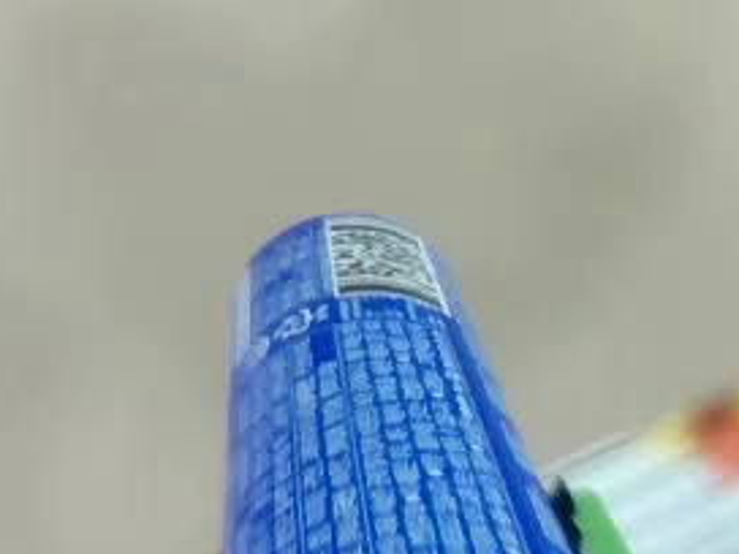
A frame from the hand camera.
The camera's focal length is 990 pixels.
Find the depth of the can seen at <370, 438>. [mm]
125 millimeters.

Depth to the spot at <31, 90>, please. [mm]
329 millimeters.

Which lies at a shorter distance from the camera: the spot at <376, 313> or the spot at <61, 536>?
The spot at <376, 313>.

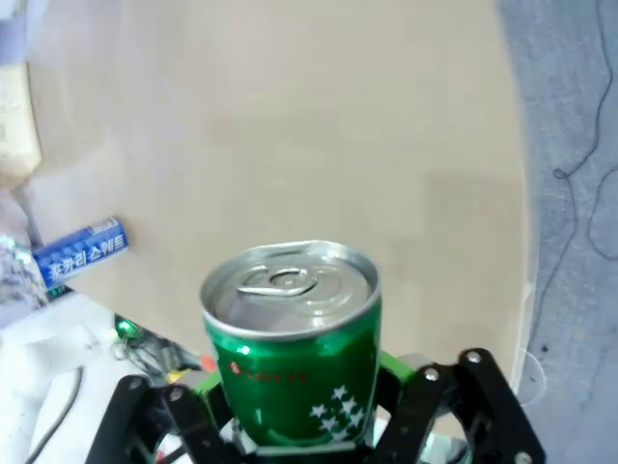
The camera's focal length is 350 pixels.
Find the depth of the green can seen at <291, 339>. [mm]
83 millimeters.

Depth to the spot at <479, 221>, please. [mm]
173 millimeters.

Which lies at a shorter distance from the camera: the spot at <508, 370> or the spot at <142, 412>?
The spot at <142, 412>.

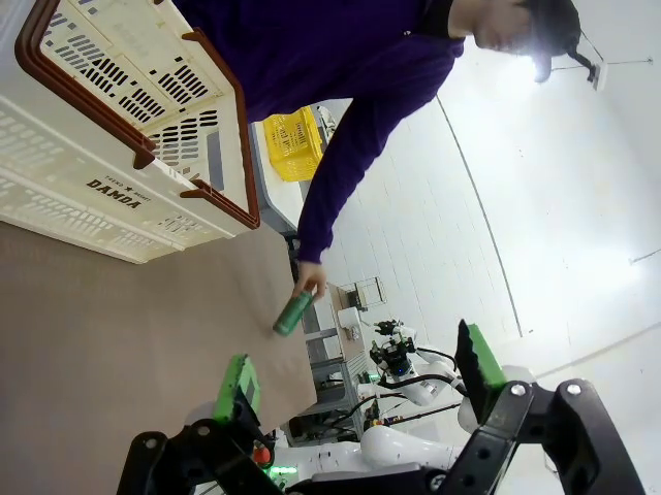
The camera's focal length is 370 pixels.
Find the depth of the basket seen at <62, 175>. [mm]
254 millimeters.

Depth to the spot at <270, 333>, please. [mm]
964 millimeters.

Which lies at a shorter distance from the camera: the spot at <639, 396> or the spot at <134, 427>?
The spot at <134, 427>.

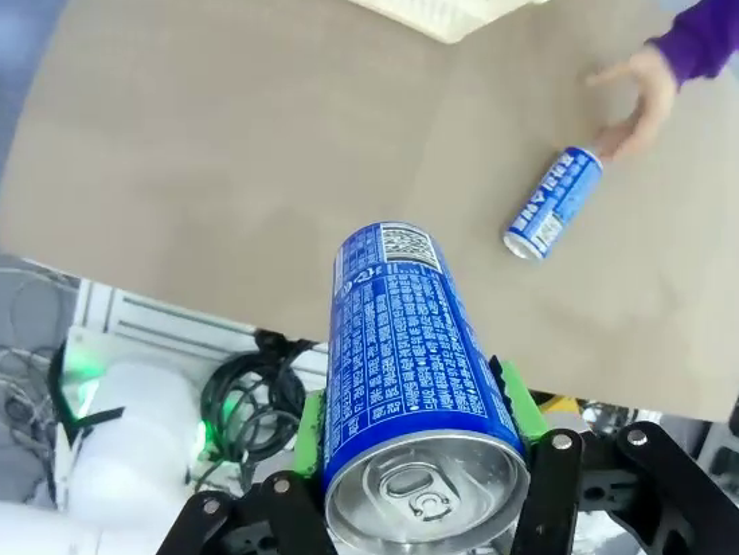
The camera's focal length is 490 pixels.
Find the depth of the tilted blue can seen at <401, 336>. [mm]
127 millimeters.

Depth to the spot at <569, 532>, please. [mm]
72 millimeters.

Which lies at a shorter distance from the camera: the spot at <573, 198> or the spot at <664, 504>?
The spot at <664, 504>.

